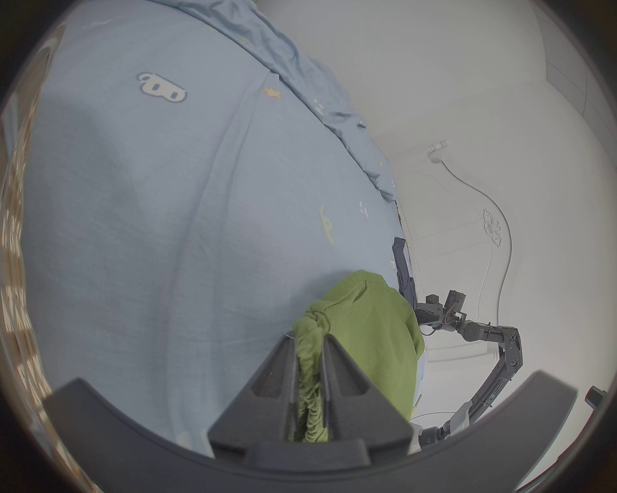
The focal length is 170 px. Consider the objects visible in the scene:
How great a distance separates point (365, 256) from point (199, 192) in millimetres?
271

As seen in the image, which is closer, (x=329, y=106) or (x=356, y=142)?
(x=329, y=106)

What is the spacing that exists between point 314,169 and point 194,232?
19.8cm

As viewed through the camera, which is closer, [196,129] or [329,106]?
[196,129]

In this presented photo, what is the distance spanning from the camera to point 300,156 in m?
0.21

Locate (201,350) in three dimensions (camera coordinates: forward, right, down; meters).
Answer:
(0.069, -0.056, 0.054)

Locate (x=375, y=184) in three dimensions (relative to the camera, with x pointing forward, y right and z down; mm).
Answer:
(642, 276, -260)

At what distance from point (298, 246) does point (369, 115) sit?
167.8 cm

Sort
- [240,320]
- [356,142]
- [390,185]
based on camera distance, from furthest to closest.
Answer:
1. [390,185]
2. [356,142]
3. [240,320]

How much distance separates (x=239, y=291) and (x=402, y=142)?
5.470ft

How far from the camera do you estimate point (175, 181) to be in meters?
0.08

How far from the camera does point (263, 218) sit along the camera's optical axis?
13.3 centimetres

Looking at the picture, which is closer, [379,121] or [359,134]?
[359,134]

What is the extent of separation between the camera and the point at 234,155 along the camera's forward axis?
0.406ft

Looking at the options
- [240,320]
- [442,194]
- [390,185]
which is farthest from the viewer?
[442,194]

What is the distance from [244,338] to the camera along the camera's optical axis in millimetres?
91

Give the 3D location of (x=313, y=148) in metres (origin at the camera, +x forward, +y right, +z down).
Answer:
(0.257, 0.008, -0.167)

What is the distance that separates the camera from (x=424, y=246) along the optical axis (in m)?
0.90

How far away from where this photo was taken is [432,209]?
0.90 metres

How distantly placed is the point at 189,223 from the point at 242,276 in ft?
0.15

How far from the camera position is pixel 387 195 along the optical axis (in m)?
0.73

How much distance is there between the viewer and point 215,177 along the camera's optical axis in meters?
0.10

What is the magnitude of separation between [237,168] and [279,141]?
0.09 m
